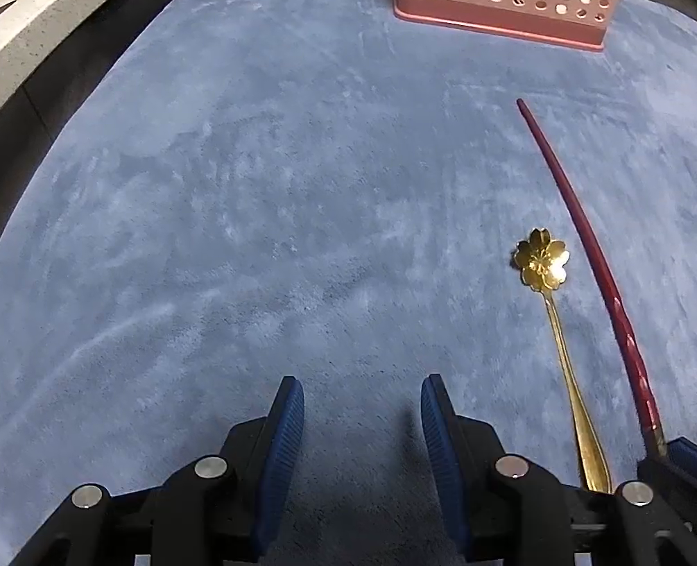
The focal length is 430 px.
A string stretched from pixel (486, 30) to pixel (666, 284) would measure 23 centimetres.
Pixel (78, 471) is at a depth of 14 centimetres.
Pixel (666, 284) lies at roughly 17 centimetres from the camera.
Seen from the camera, pixel (522, 58) lies at a depth of 27 centimetres.
Pixel (132, 57) is at a depth of 28 centimetres.
Looking through the camera, pixel (553, 123) is about 23 centimetres away.
In camera coordinates, pixel (309, 341) has a depth of 17 centimetres.
